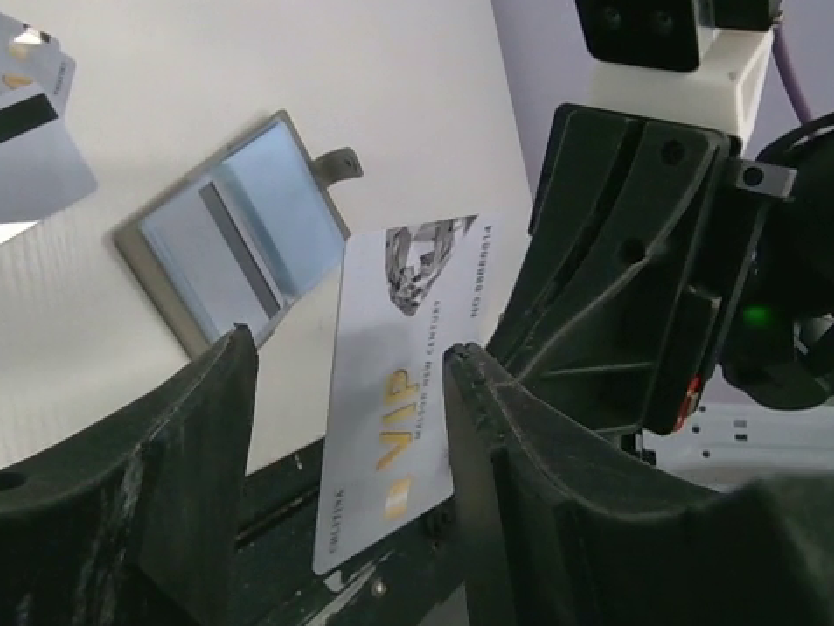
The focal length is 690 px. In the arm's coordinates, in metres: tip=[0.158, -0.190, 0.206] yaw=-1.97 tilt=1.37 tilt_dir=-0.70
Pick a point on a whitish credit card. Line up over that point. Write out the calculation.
Whitish credit card: pixel (417, 278)
Going straight down, the gripper lands at: (354, 357)
Offset right in the picture: about 0.008 m
Offset up in the picture: about 0.017 m
Picture right, in the arm's axes = (cos(yaw), sin(yaw)) = (cos(-1.97), sin(-1.97)) = (-0.389, -0.921)
Picture up, in the arm's axes = (-sin(yaw), cos(yaw)) = (0.921, -0.389)
Move = offset right * picture right + offset up * picture up = 0.008 * (-0.389, -0.921) + 0.017 * (0.921, -0.389) = (0.013, -0.014) m
Target = tip + move = (0.158, -0.190) + (0.013, -0.014) = (0.171, -0.204) m
Distance to move = sqrt(0.013^2 + (-0.014)^2) = 0.019 m
Lined up before the move (within 0.02 m)? 0.019 < 0.02, so yes
